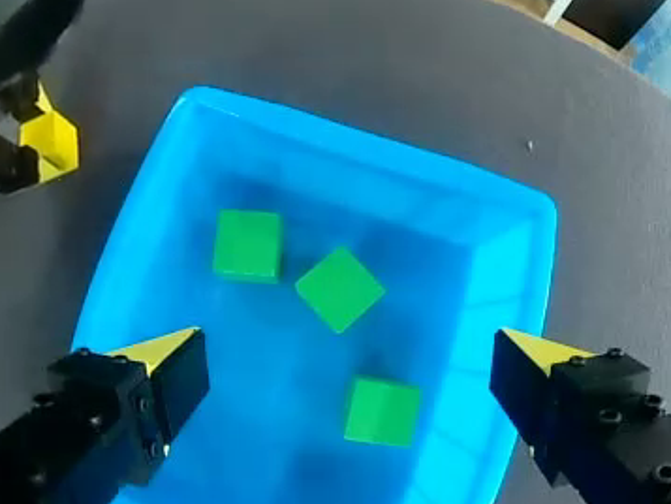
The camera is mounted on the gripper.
depth to point (x=46, y=309): 0.198 metres
far object point (x=452, y=205) vs point (x=596, y=363): point (x=452, y=205)
point (x=230, y=493) observed depth: 0.180 metres
point (x=634, y=315) depth estimate: 0.213 metres
point (x=79, y=40) depth (from camera): 0.236 metres
range to point (x=32, y=166): 0.173 metres
dist point (x=32, y=166) to point (x=634, y=315): 0.385 metres
